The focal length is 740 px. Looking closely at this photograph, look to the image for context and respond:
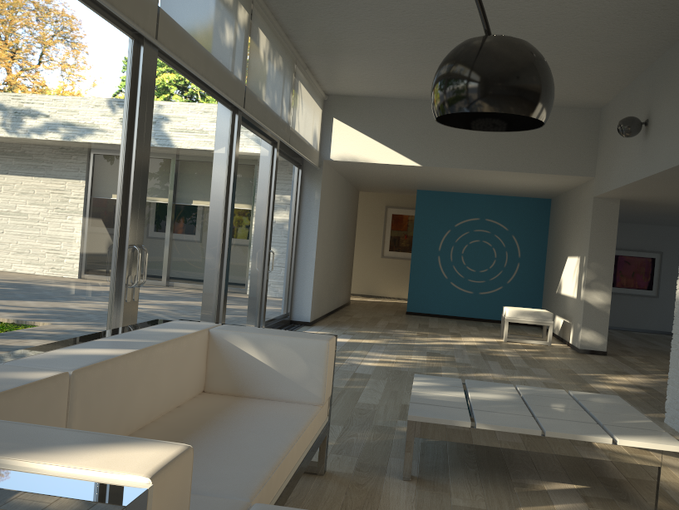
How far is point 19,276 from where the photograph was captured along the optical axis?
9.76 feet

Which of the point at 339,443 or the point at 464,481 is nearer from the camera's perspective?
the point at 464,481

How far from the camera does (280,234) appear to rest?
29.1ft

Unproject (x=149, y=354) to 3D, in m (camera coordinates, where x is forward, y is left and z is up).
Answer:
(2.52, 0.66, -0.34)

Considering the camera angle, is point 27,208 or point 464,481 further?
point 464,481

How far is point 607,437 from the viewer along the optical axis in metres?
3.33

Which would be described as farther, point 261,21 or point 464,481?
point 261,21

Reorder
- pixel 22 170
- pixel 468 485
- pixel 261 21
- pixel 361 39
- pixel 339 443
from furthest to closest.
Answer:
pixel 361 39 → pixel 261 21 → pixel 339 443 → pixel 468 485 → pixel 22 170

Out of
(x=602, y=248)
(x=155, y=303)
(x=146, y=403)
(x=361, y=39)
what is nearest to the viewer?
(x=146, y=403)

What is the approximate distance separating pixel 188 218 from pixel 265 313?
2.97 meters

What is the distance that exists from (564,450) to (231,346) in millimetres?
1563

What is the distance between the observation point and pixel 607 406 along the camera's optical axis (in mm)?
4090

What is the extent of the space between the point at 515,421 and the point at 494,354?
5003 millimetres

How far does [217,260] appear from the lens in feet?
18.8

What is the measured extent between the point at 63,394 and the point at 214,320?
3854 millimetres

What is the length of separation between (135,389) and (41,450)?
1.18 m

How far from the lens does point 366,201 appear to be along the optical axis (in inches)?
666

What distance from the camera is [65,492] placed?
3.61ft

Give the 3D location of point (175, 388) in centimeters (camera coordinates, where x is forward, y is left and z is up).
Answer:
(283, 63, -52)

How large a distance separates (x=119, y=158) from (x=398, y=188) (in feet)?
31.1

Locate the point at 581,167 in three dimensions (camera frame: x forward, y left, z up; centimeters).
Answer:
(928, -301, 109)

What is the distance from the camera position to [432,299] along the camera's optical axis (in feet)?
42.4

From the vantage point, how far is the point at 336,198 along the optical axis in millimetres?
11209
